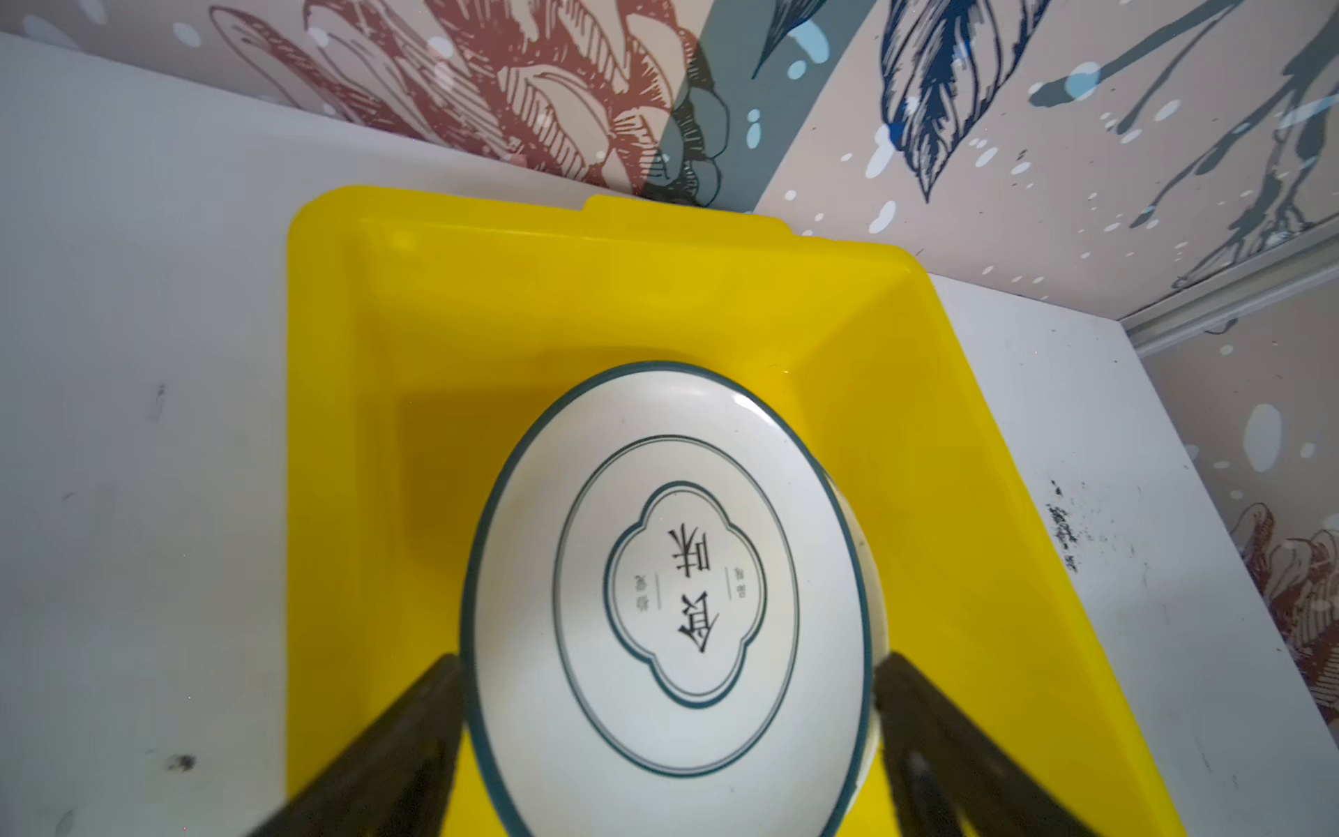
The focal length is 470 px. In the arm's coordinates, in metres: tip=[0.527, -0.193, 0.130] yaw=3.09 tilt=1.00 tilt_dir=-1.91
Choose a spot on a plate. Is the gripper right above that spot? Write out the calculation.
Plate: at (551, 651)
Going straight down, the gripper lands at: (569, 676)
Offset right in the picture ≈ -0.007 m
Offset up in the picture ≈ 0.007 m
Picture right, in the arm's axes = (cos(yaw), sin(yaw)) = (cos(3.09), sin(3.09)) = (-0.999, 0.052)
Picture up, in the arm's axes = (-sin(yaw), cos(yaw)) = (-0.052, -0.999)
Move = offset right × picture right + offset up × picture up = -0.007 × (-0.999, 0.052) + 0.007 × (-0.052, -0.999) = (0.007, -0.007) m
Goal = tip + move = (0.527, -0.193) + (0.007, -0.007) = (0.534, -0.200) m
Distance to move = √(0.007² + (-0.007)²) = 0.010 m
Lined up (within 0.02 m)? 0.010 < 0.02, so yes
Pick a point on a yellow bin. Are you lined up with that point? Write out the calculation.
Yellow bin: at (340, 506)
Going straight down, the gripper lands at: (569, 676)
Offset right in the picture ≈ -0.066 m
Offset up in the picture ≈ 0.031 m
Picture right, in the arm's axes = (cos(yaw), sin(yaw)) = (cos(3.09), sin(3.09)) = (-0.999, 0.052)
Picture up, in the arm's axes = (-sin(yaw), cos(yaw)) = (-0.052, -0.999)
Move = offset right × picture right + offset up × picture up = -0.066 × (-0.999, 0.052) + 0.031 × (-0.052, -0.999) = (0.064, -0.034) m
Goal = tip + move = (0.527, -0.193) + (0.064, -0.034) = (0.591, -0.227) m
Distance to move = √(0.064² + (-0.034)²) = 0.072 m
Lined up (within 0.02 m)? 0.072 ≥ 0.02, so no
